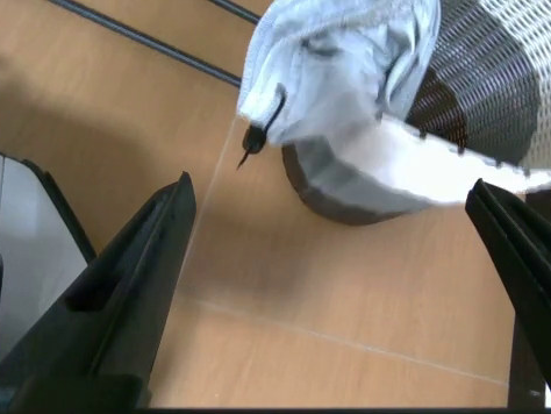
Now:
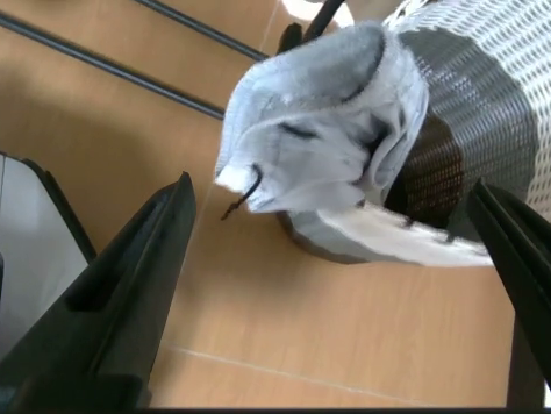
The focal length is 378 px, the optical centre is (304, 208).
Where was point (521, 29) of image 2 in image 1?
out of view
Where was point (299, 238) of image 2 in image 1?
[310, 195]
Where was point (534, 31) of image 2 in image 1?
out of view
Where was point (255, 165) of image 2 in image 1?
[278, 88]
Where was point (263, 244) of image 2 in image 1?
[275, 204]
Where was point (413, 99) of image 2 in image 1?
[427, 13]
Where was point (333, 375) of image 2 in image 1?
[343, 331]
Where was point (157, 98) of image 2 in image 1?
[173, 61]
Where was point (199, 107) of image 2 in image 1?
[213, 71]
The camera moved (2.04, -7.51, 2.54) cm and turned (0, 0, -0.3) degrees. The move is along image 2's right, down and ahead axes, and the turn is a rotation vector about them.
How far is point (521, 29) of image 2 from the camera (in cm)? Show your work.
In image 1: out of view, so can't triangulate
Depth ~ 53.4 cm
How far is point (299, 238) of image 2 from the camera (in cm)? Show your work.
In image 1: (310, 195)
Lens distortion: small
Without the rotation = (310, 195) rotated by (0, 0, 0.3) degrees = (310, 195)
Disparity in y = 195 - 238 = -43 px
Pixels from centre = 195 - 208 = -13 px
Depth = (focal length * move down - pixels from centre * move ahead) / disparity = (378 * (-7.51) - (-13) * 2.54) / (-43) = (-2838.78 - (-33.02)) / (-43) = -2805.76 / (-43) = 65.3 cm
